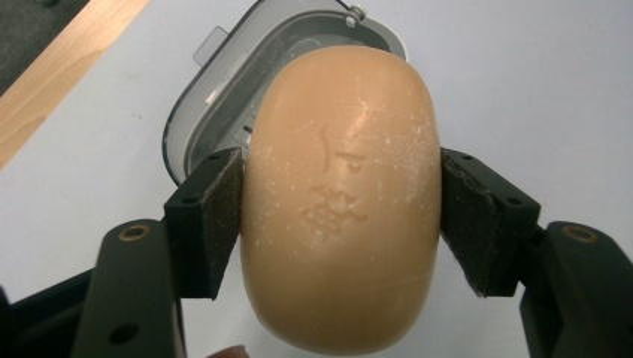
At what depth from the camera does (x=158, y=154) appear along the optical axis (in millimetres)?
207

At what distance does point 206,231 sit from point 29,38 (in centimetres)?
128.7

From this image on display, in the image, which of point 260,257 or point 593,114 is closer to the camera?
point 260,257

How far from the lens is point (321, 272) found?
77 millimetres

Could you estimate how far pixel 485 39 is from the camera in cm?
20.8

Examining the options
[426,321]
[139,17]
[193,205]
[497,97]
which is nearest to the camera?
[193,205]

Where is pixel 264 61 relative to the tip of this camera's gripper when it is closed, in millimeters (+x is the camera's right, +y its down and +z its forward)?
(-33, -59, 69)

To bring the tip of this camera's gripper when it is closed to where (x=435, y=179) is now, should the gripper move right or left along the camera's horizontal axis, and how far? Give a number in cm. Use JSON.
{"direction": "right", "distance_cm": 2.8}

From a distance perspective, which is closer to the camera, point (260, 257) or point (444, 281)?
point (260, 257)

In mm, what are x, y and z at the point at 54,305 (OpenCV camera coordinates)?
(-53, 25, 65)

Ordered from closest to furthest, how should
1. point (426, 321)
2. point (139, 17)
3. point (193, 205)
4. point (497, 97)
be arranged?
point (193, 205)
point (426, 321)
point (497, 97)
point (139, 17)

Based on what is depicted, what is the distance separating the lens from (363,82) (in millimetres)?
85

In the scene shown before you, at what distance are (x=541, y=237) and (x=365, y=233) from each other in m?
0.039

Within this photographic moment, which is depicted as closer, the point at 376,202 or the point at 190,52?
the point at 376,202

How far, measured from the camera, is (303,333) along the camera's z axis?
81mm

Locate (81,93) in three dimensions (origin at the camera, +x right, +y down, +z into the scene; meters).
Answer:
(-0.161, -0.059, 0.219)

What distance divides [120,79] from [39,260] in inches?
4.94

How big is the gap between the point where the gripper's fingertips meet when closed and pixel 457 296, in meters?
0.126

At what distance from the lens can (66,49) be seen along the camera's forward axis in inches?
9.78

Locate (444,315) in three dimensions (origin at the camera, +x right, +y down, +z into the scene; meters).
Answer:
(0.071, 0.076, 0.180)

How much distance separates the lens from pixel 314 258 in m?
0.077

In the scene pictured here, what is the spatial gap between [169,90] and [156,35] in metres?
0.045

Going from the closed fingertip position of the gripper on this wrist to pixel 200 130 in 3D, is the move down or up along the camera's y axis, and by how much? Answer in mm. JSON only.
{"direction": "up", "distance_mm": 21}

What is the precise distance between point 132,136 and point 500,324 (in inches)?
9.82

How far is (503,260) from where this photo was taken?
0.074m

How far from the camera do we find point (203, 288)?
0.077 m
